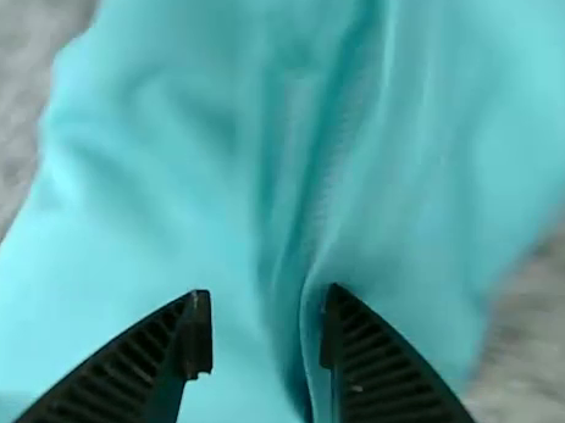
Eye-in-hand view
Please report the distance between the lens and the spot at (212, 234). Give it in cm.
approx. 14.2 cm
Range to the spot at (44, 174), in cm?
approx. 14.6 cm
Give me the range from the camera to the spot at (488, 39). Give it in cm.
approx. 13.3 cm
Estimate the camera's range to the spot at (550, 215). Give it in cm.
approx. 14.0 cm
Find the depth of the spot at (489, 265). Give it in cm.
approx. 14.1 cm
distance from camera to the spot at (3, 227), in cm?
approx. 15.3 cm
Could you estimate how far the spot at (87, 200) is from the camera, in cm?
approx. 14.3 cm
